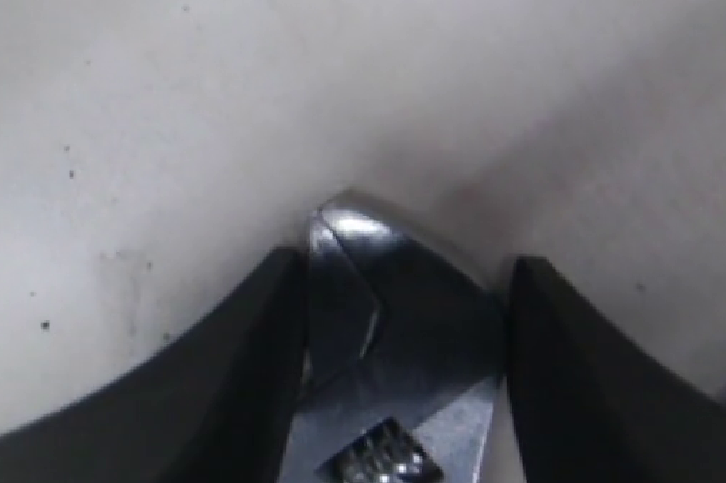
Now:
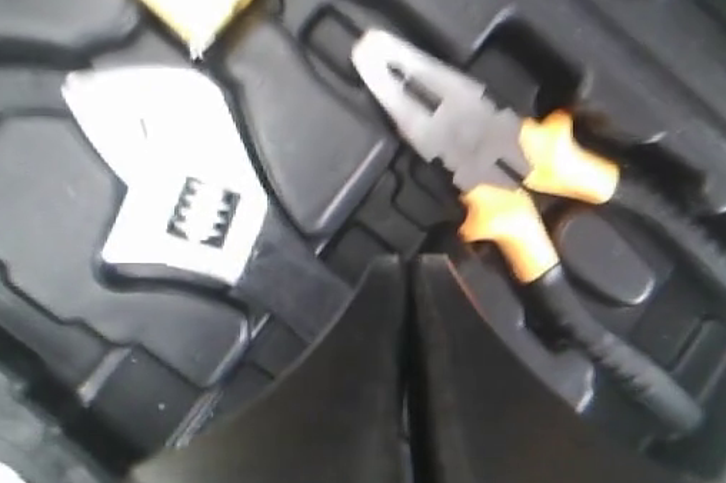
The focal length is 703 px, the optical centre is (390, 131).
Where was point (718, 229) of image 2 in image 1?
out of view
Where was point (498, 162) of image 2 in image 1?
out of view
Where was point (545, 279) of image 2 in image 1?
out of view
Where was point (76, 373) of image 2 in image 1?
out of view
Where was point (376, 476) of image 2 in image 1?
on the gripper
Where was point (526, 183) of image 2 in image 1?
out of view
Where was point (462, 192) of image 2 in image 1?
out of view
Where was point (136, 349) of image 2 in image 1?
out of view
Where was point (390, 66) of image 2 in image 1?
out of view
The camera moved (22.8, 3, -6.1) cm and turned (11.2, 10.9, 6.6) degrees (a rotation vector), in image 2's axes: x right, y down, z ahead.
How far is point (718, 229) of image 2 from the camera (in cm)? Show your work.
Same point in image 1: out of view, so can't triangulate
Depth ~ 21.1 cm
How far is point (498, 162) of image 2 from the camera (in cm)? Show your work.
Same point in image 1: out of view, so can't triangulate
Depth ~ 20.3 cm
